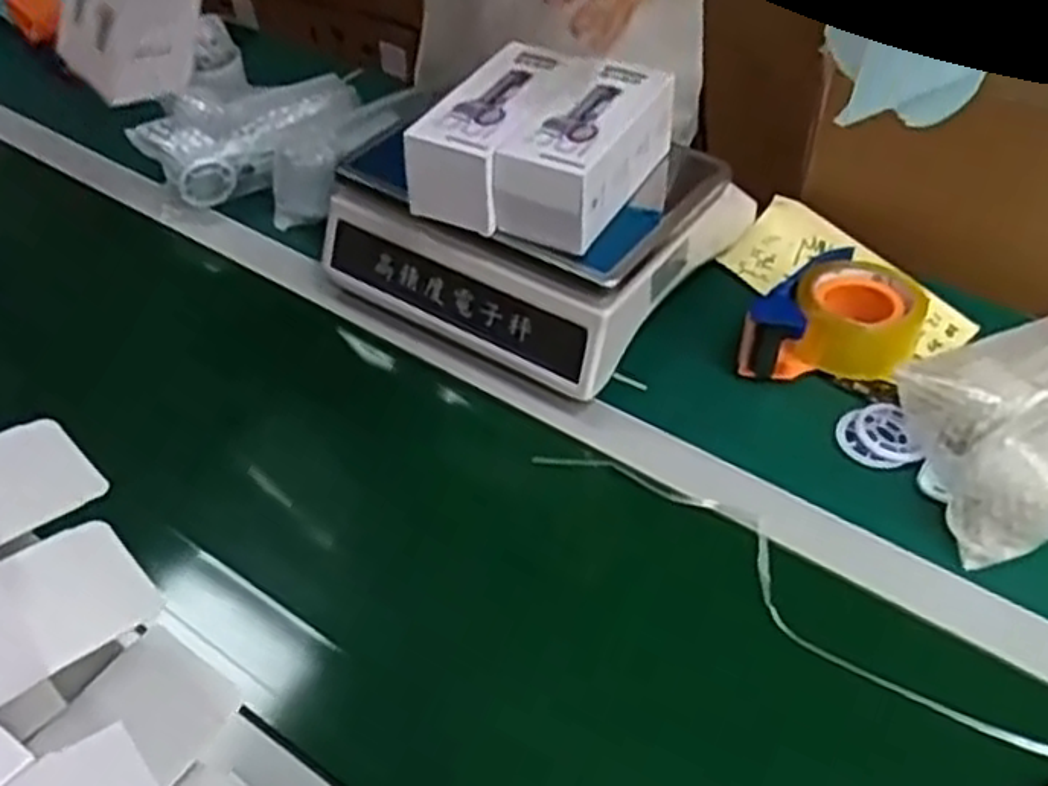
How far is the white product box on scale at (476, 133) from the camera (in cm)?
78.9
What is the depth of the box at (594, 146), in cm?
77.1
